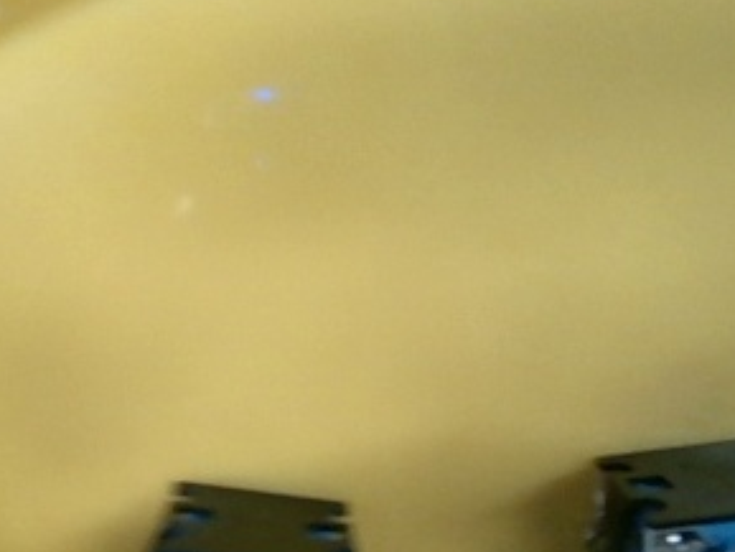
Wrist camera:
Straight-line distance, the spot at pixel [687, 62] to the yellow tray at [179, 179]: 84 millimeters.
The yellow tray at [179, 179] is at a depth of 168 millimeters.
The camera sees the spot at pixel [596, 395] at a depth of 183 millimeters.
